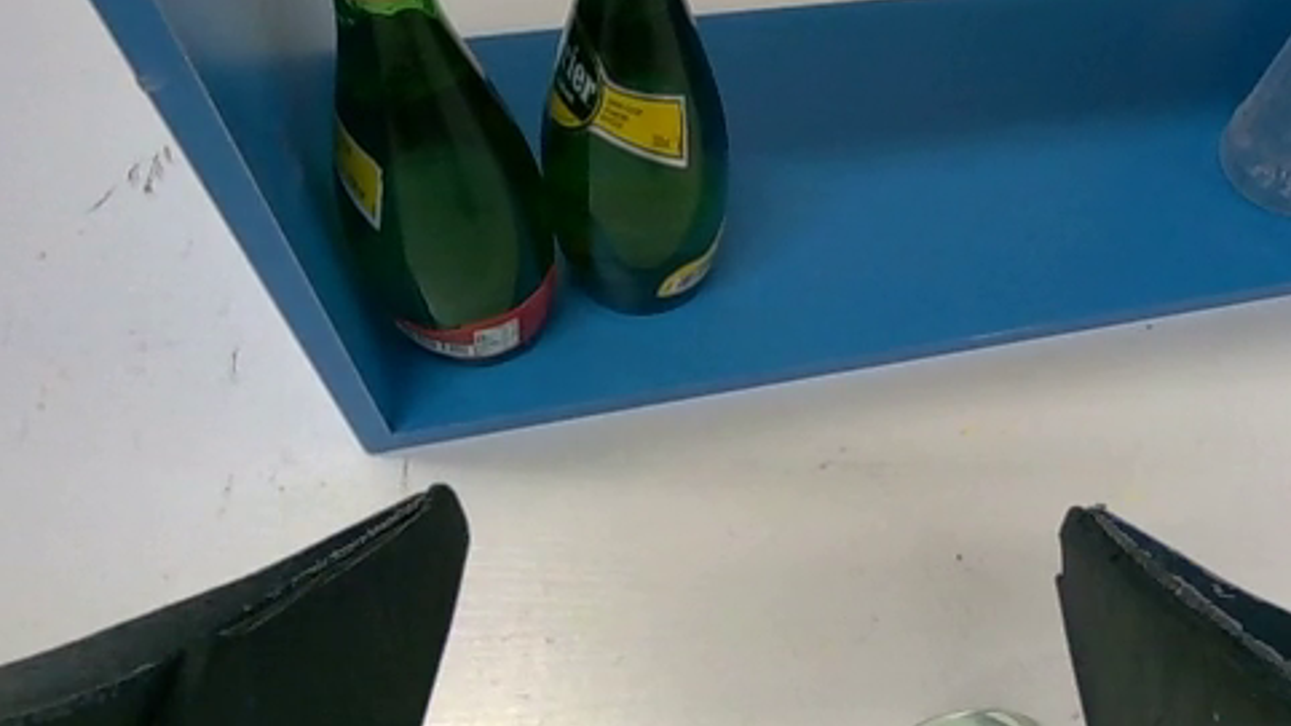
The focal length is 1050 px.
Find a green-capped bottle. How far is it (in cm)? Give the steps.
Pixel: (443, 207)
Endpoints: (337, 140), (502, 105)
Size in the image = √((502 - 337)² + (140 - 105)²) = 169 px
Physical size ≈ 5.2 cm
Depth = focal length × physical size / size in the image = 1050 × 5.2 / 169 = 32.3 cm
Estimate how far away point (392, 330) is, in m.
0.409
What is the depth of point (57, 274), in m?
0.425
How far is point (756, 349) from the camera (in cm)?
43.5
